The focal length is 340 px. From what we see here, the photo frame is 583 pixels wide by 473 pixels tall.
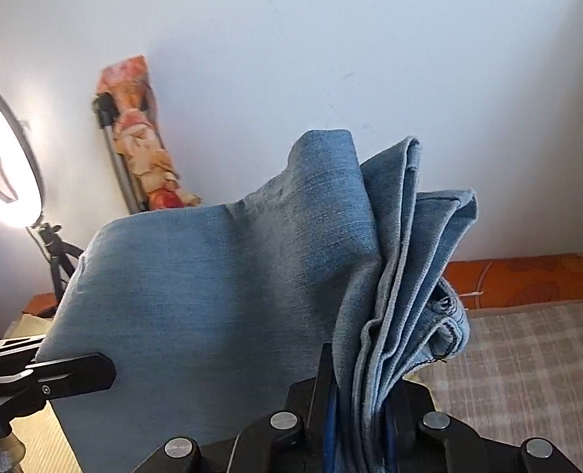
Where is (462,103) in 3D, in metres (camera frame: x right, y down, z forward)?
(0.162, -0.137, 0.287)

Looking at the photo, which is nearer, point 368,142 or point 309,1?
point 309,1

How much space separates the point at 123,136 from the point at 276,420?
1.058 ft

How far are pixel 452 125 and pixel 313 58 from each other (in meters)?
0.153

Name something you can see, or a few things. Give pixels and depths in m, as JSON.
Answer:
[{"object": "bed", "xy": [544, 367], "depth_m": 0.234}]

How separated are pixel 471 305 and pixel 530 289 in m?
0.081

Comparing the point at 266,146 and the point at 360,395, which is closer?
the point at 360,395

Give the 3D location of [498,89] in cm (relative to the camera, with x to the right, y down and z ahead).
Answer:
(19.4, -15.2, 26.6)

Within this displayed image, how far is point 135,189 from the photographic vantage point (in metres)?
0.329

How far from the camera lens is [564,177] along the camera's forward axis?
0.293 meters

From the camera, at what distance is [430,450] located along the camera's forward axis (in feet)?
0.202

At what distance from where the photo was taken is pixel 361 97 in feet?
1.021

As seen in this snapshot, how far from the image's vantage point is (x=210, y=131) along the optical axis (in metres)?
0.365

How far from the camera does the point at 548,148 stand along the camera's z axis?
282mm

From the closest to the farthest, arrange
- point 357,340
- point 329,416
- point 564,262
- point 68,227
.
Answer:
point 329,416
point 357,340
point 564,262
point 68,227

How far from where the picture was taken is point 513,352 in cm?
26.1

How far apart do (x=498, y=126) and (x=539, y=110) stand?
0.167ft

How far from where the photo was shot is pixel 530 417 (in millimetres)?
203
